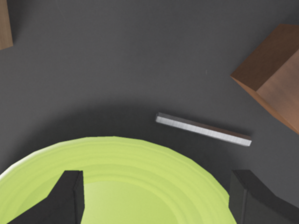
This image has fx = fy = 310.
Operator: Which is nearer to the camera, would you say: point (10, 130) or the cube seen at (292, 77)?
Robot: cube seen at (292, 77)
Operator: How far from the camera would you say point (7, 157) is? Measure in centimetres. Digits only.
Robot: 20
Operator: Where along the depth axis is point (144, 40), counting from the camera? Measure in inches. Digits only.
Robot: 7
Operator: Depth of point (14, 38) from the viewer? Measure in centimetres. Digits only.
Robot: 17
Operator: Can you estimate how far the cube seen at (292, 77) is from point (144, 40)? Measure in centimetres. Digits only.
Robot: 8
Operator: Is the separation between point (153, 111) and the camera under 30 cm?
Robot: yes
